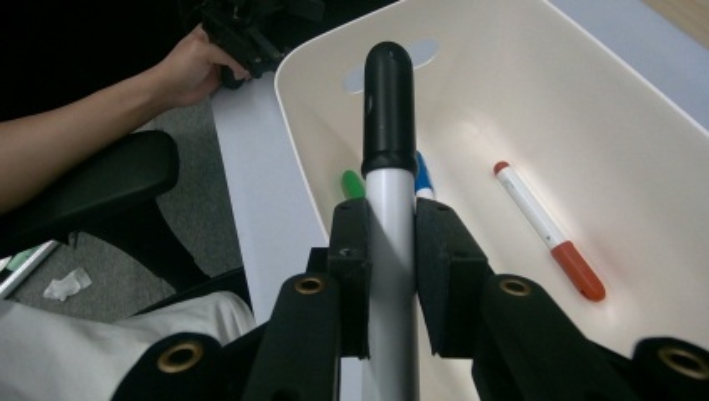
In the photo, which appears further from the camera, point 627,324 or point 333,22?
point 333,22

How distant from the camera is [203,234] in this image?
1.20 meters

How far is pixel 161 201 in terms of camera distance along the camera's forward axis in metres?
1.30

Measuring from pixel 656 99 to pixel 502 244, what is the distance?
15.2 cm

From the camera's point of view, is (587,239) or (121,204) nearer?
(587,239)

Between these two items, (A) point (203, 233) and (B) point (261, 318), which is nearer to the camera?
(B) point (261, 318)

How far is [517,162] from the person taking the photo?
1.075 feet

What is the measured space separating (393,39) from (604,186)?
182 millimetres

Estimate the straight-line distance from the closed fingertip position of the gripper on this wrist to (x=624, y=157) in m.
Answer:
0.19

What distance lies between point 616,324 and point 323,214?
22.9 cm

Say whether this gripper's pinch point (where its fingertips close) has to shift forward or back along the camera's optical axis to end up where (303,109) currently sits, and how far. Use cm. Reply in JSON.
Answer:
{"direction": "forward", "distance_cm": 16.5}

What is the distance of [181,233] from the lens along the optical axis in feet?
4.00

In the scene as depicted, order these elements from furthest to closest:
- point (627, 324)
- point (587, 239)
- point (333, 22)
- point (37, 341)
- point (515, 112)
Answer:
point (333, 22) > point (37, 341) > point (515, 112) > point (587, 239) > point (627, 324)

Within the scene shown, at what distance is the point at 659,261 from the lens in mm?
222

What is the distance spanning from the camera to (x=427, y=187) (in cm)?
32.6

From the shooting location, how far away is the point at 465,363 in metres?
0.27

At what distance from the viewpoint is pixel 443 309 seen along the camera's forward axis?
73mm

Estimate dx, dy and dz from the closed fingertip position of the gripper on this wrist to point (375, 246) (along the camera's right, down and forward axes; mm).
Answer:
(-3, 5, -19)

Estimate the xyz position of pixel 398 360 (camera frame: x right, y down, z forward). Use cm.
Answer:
(1.0, 3.7, 8.5)

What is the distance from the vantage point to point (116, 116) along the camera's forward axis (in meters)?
0.39

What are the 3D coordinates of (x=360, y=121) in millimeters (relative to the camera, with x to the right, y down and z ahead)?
(5, -72, 330)

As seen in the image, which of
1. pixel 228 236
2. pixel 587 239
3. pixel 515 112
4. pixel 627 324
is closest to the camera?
pixel 627 324

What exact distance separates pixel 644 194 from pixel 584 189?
2.04 inches

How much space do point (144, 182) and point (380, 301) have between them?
36.7cm

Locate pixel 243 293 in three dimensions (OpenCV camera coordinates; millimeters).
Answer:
(-155, 129, 505)

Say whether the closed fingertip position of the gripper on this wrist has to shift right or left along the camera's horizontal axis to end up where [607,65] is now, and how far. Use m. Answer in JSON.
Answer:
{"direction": "right", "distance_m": 0.134}

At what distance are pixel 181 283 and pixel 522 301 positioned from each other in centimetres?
63.4
